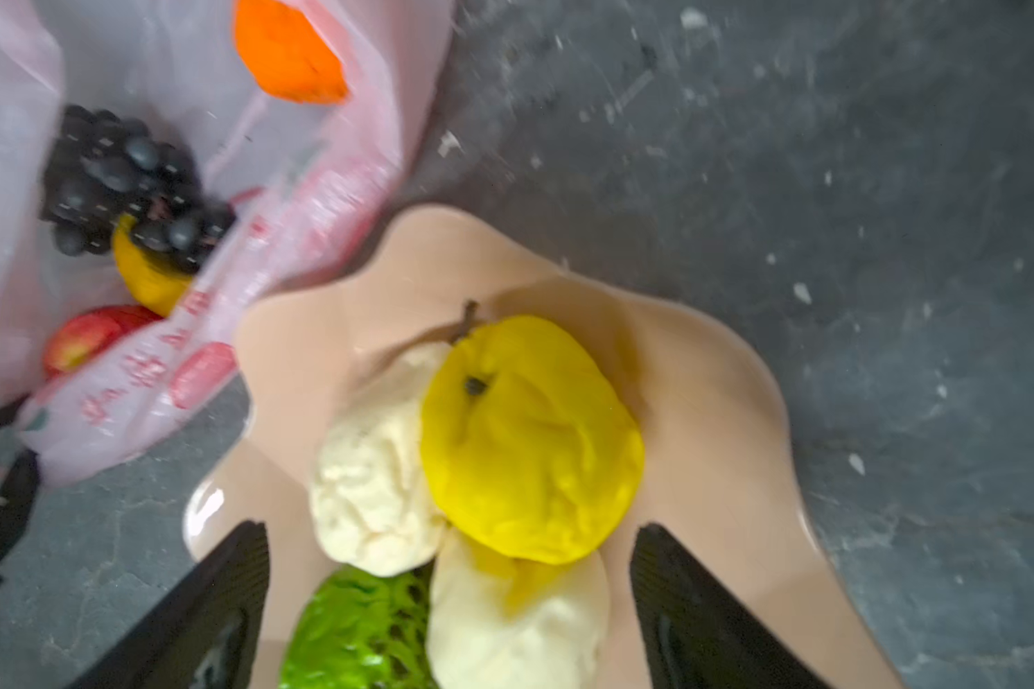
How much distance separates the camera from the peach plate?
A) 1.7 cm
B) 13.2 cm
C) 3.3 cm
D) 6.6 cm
B
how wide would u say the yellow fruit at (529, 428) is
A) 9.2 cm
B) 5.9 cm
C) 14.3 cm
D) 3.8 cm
B
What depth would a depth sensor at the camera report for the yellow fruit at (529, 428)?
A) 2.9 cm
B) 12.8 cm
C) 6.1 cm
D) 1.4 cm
B
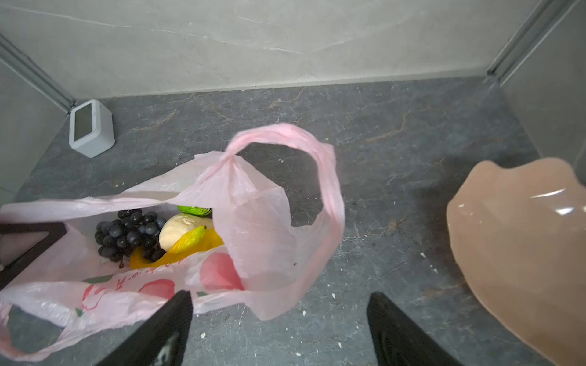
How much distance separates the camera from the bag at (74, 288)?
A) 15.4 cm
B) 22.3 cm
B
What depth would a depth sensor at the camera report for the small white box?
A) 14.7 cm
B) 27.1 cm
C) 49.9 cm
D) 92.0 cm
C
